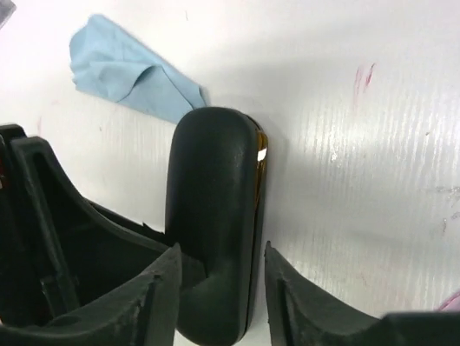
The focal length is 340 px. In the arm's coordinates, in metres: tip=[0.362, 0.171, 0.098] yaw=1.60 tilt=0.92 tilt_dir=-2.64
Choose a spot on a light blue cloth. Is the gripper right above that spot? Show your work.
Light blue cloth: at (114, 67)
Where the gripper would land: (293, 231)
Error right in the picture ≈ -0.148 m
Error up in the picture ≈ 0.126 m
Picture right, in the arm's axes = (cos(yaw), sin(yaw)) = (cos(1.60), sin(1.60)) = (-0.029, 1.000)
Picture up, in the arm's axes = (-sin(yaw), cos(yaw)) = (-1.000, -0.029)
Move = error right · picture right + error up · picture up = -0.148 · (-0.029, 1.000) + 0.126 · (-1.000, -0.029) = (-0.122, -0.152) m
Goal = tip + move = (0.362, 0.171) + (-0.122, -0.152) = (0.240, 0.019) m
Length of the move = √((-0.122)² + (-0.152)²) = 0.195 m
Lined up (within 0.02 m)? 0.195 ≥ 0.02, so no
